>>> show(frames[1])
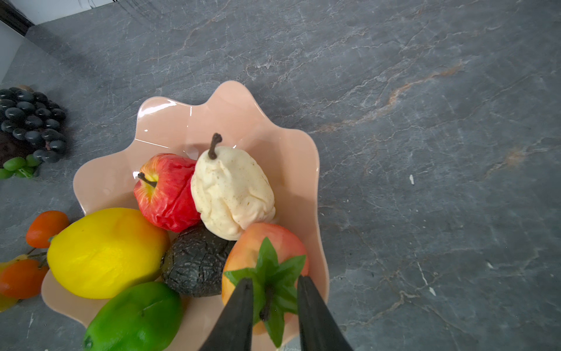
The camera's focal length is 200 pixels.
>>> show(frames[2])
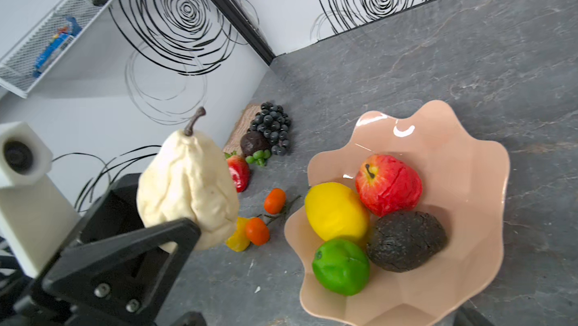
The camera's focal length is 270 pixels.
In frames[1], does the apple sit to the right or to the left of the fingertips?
left
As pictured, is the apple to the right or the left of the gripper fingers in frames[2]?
right
